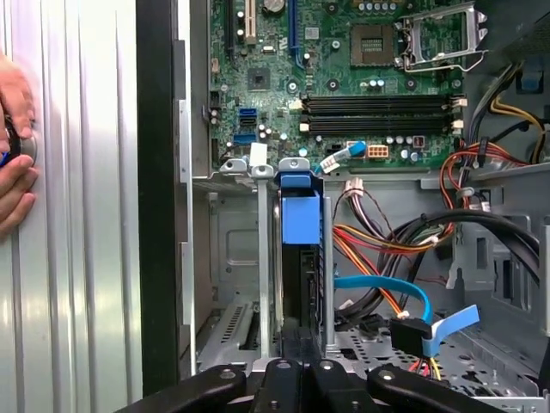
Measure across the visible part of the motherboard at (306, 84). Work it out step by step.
True size ~ 24.4 cm
Opposite edges: (210, 84), (461, 84)
Size in the image = 461 - 210 = 251 px
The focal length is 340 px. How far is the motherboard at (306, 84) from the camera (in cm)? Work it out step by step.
Depth = focal length * true size / size in the image = 340 * 24.4 / 251 = 33.1 cm
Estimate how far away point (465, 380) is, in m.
0.218
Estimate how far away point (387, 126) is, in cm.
32.4
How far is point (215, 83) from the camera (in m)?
0.335
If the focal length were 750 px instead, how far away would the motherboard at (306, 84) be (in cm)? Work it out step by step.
Depth = focal length * true size / size in the image = 750 * 24.4 / 251 = 72.9 cm
